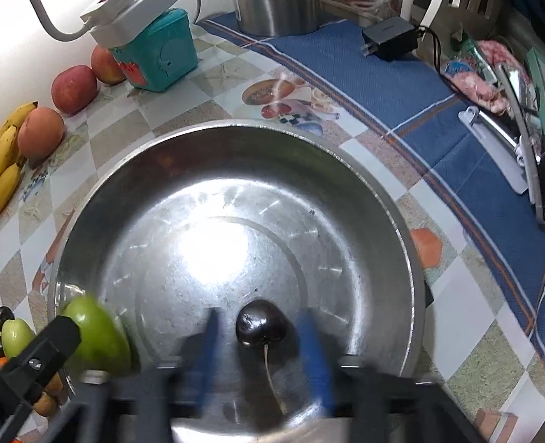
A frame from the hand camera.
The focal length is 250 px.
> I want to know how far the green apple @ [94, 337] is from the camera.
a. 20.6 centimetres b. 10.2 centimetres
b
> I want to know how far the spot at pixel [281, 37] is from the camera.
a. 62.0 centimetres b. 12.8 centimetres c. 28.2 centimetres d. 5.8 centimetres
c
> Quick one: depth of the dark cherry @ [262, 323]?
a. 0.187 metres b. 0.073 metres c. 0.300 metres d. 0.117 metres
d
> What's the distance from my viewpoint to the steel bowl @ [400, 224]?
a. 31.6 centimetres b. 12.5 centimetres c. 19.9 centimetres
b
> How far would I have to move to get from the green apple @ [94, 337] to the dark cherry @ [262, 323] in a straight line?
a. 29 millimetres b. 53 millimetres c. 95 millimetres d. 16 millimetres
c
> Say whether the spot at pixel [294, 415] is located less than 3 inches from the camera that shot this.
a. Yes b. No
b
